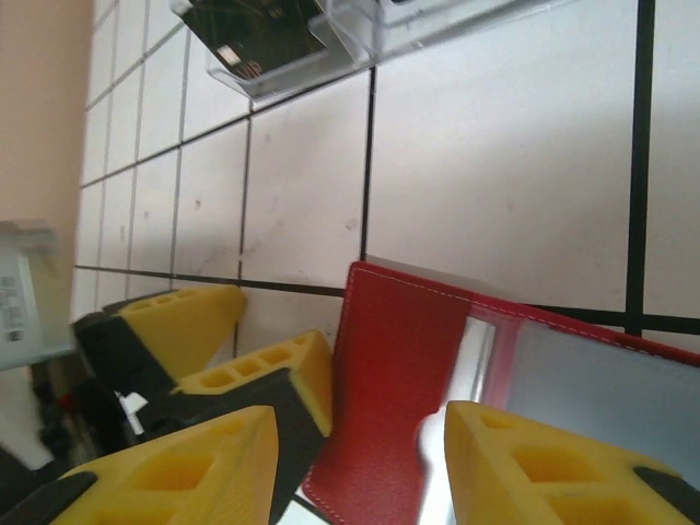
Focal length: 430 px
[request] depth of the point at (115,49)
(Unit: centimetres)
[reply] 47.2 centimetres or so.
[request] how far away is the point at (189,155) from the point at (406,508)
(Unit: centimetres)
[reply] About 27.1 centimetres, straight-line.
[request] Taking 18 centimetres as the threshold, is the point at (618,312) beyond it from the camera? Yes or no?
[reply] No.
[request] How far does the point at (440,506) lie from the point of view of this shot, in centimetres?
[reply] The depth is 14.4 centimetres.
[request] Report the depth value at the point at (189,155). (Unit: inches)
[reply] It's 12.4 inches away.
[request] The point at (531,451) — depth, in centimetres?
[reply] The point at (531,451) sits about 7.0 centimetres away.
